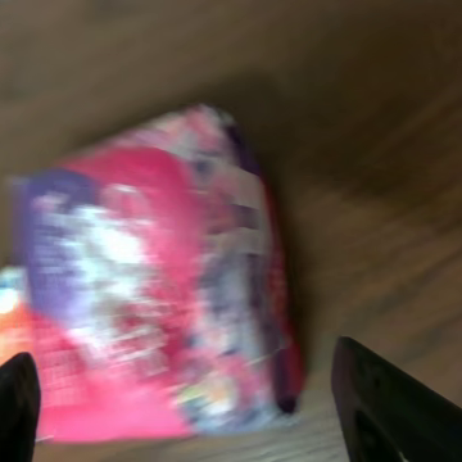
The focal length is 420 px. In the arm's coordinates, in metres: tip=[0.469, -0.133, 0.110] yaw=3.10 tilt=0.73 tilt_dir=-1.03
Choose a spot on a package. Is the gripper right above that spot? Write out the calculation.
Package: at (146, 294)
Going straight down, the gripper lands at: (251, 351)
Gap right in the image ≈ -0.040 m
Gap up in the image ≈ 0.020 m
Image right, in the arm's axes = (cos(yaw), sin(yaw)) = (cos(3.10), sin(3.10)) = (-0.999, 0.042)
Image up, in the arm's axes = (-sin(yaw), cos(yaw)) = (-0.042, -0.999)
Move = gap right × image right + gap up × image up = -0.040 × (-0.999, 0.042) + 0.020 × (-0.042, -0.999) = (0.039, -0.022) m
Goal = tip + move = (0.469, -0.133) + (0.039, -0.022) = (0.508, -0.155) m
Length of the move = √(0.039² + (-0.022)²) = 0.045 m
Lined up (within 0.02 m)? 0.045 ≥ 0.02, so no
